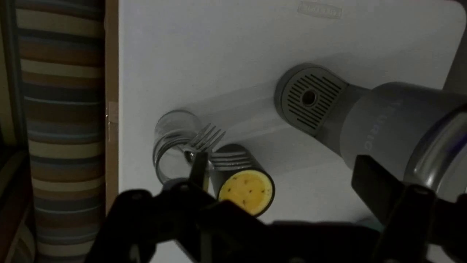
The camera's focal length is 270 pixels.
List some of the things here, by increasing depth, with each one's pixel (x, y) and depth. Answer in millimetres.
1. gray coffee machine: [418, 134], 221 mm
2. metal fork: [231, 160], 303 mm
3. metal fork: [202, 142], 312 mm
4. clear drinking glass: [175, 128], 398 mm
5. striped cushion: [60, 42], 418 mm
6. striped cushion: [17, 241], 487 mm

